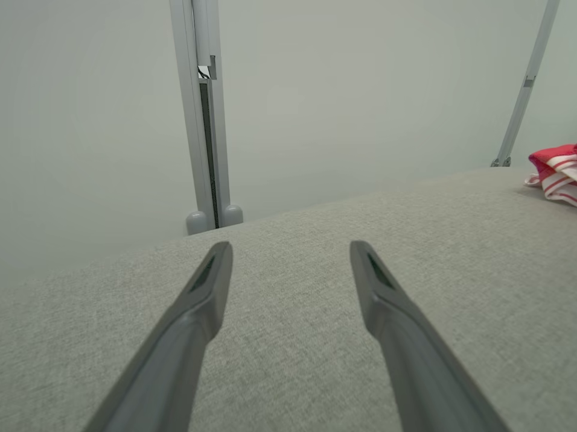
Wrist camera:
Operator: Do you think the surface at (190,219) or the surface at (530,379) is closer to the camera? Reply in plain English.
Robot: Comparing the surface at (190,219) and the surface at (530,379), the smaller distance from the camera belongs to the surface at (530,379).
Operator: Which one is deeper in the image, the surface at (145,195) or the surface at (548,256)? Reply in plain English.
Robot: Comparing the surface at (548,256) with the surface at (145,195), the object at greater depth is the surface at (145,195).
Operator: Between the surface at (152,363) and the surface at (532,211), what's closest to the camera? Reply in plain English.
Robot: For the surface at (152,363) versus the surface at (532,211), closer to the camera is the surface at (152,363).
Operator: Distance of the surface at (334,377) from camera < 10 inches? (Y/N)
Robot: Y
